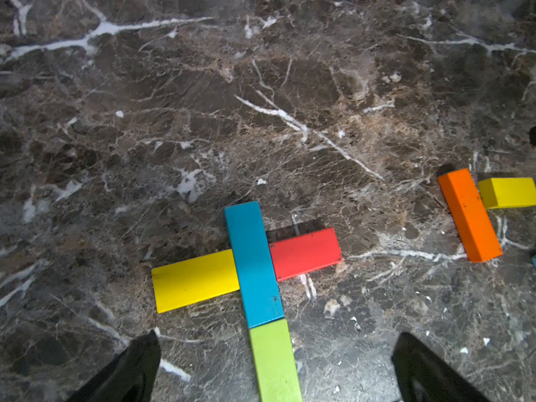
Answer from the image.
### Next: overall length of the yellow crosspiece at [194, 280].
Roughly 5.9 cm.

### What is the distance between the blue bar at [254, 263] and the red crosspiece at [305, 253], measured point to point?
Roughly 4.3 cm.

